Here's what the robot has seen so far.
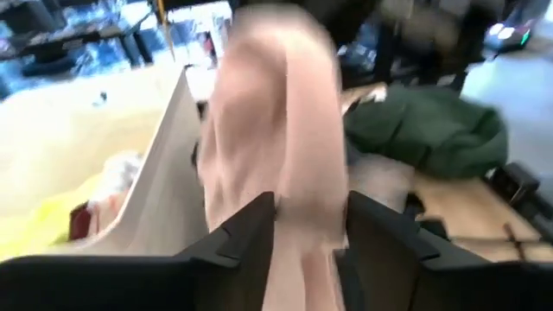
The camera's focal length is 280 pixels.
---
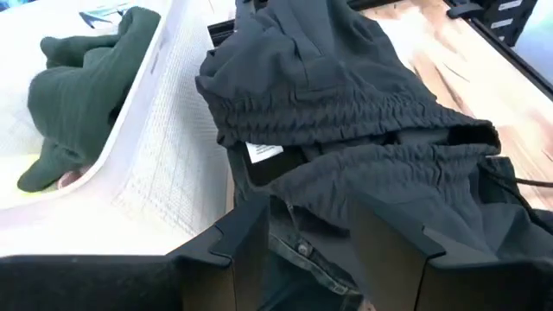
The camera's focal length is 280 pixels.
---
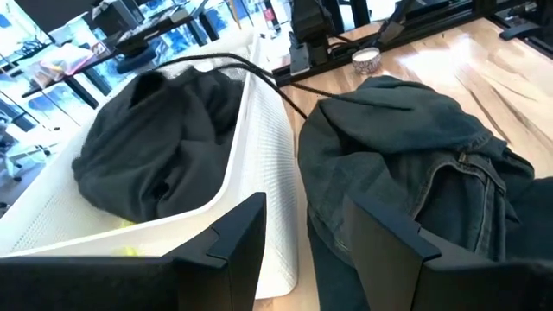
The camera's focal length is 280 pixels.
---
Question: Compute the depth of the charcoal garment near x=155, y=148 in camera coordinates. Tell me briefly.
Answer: The camera is 14.2 inches from the charcoal garment near x=155, y=148.

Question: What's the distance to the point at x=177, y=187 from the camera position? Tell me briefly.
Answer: Roughly 12.9 inches from the viewpoint.

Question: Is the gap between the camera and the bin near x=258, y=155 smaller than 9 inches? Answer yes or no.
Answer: No

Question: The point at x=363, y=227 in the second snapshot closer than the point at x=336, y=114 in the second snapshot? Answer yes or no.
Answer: Yes

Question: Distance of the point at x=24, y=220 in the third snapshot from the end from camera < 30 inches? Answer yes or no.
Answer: Yes

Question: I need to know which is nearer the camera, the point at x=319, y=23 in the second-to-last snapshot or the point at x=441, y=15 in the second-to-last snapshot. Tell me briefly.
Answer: The point at x=319, y=23 in the second-to-last snapshot, I think.

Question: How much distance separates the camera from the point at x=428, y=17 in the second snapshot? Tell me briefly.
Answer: The point at x=428, y=17 in the second snapshot sits about 22.3 inches away.

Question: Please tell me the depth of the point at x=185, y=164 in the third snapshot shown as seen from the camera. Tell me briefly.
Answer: Approximately 13.4 inches.

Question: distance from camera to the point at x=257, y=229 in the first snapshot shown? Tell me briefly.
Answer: Maybe 2.9 inches.

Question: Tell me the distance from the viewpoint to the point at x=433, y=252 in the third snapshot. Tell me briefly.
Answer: Roughly 2.4 inches from the viewpoint.

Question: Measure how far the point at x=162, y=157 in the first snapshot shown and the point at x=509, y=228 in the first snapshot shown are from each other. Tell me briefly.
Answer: Roughly 18.5 inches.

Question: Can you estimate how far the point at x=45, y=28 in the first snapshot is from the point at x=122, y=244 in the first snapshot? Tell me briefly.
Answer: Roughly 102.3 inches.

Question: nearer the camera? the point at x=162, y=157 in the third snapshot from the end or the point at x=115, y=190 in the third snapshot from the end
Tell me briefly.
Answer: Closer: the point at x=162, y=157 in the third snapshot from the end

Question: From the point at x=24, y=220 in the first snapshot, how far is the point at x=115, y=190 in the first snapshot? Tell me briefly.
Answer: Straight line: 6.1 inches.

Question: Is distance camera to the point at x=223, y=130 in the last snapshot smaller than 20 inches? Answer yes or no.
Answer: Yes

